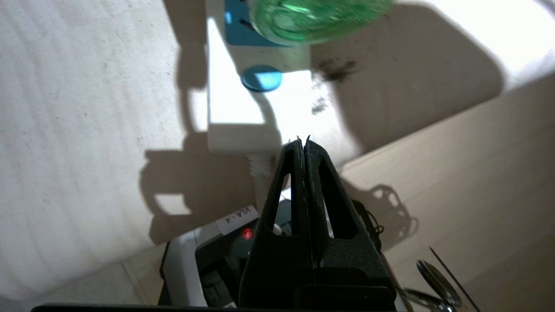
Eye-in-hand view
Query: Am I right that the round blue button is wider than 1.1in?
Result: No.
